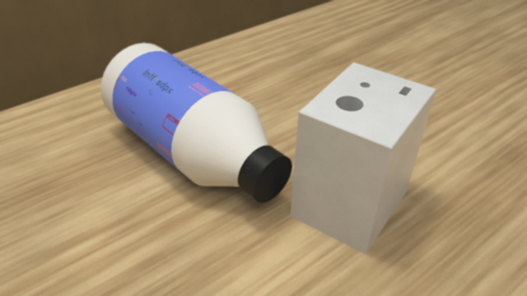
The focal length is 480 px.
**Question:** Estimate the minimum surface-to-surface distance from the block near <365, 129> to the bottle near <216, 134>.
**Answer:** 6 mm

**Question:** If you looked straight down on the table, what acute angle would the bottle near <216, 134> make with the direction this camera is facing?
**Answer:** 44°

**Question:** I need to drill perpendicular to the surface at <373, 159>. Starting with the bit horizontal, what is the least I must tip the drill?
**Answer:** 0°

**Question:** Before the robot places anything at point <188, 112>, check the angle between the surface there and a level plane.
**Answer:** 32°

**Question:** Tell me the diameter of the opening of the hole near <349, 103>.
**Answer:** 14 mm

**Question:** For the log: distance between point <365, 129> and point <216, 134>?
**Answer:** 83 mm

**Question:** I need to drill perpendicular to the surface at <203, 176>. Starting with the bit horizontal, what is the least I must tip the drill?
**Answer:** 13°

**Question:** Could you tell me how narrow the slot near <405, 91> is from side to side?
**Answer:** 4 mm

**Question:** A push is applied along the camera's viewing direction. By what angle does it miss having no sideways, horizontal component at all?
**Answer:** 51°

